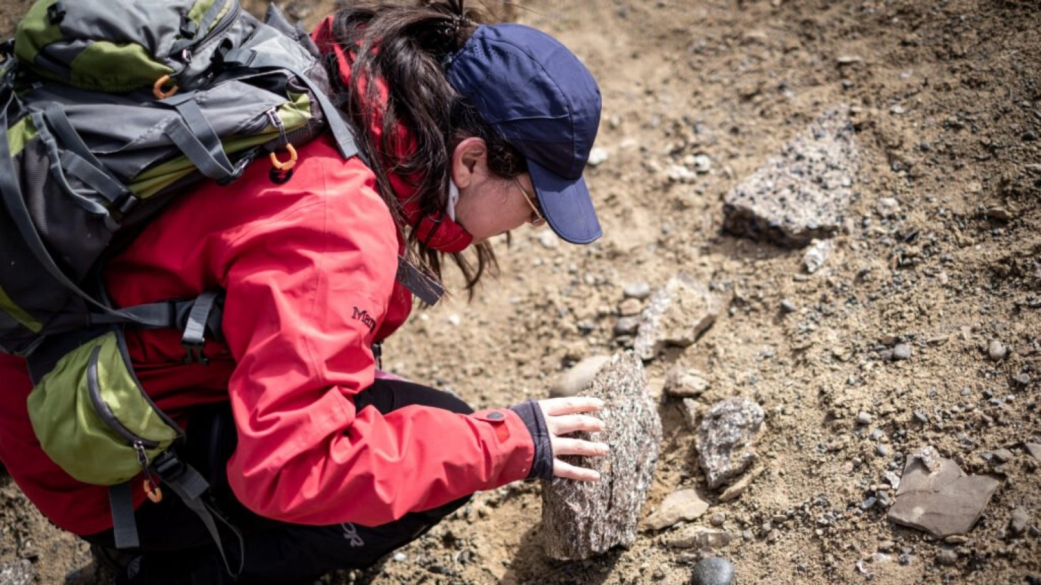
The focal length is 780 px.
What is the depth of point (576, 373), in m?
3.254
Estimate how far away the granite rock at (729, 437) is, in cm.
295.7
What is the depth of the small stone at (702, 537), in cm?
276.4
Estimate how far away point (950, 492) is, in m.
2.459
